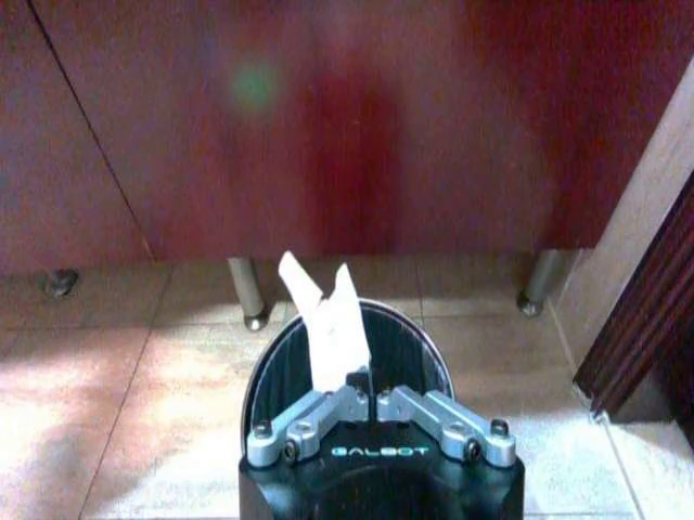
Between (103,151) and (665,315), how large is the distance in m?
0.800

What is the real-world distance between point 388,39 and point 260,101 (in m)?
0.171

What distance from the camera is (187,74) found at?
1.426 feet

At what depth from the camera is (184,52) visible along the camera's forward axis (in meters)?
0.420

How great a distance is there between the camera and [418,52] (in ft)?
1.372

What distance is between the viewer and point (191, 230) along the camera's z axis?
574mm

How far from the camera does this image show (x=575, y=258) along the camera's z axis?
2.216 ft

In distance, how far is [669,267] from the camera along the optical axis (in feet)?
1.497

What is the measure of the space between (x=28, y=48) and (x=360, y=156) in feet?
1.364

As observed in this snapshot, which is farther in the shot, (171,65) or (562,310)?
(562,310)

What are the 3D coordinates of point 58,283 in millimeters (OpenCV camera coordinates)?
(-721, 29, 865)

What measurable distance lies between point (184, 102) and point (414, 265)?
0.577m

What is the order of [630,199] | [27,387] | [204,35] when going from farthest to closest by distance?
[27,387]
[630,199]
[204,35]

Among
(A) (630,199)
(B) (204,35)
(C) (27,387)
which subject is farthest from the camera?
(C) (27,387)

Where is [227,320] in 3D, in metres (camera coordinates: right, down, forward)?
(-0.277, 0.089, 0.797)

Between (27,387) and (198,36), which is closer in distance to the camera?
(198,36)

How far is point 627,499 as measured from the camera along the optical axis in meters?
0.551

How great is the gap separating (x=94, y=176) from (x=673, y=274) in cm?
80.9

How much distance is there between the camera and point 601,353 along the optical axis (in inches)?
23.51

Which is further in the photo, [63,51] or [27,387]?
[27,387]

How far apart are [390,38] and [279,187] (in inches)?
8.80

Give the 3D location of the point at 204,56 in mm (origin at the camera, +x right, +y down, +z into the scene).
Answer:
(-175, -192, 423)

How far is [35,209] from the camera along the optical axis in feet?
1.817
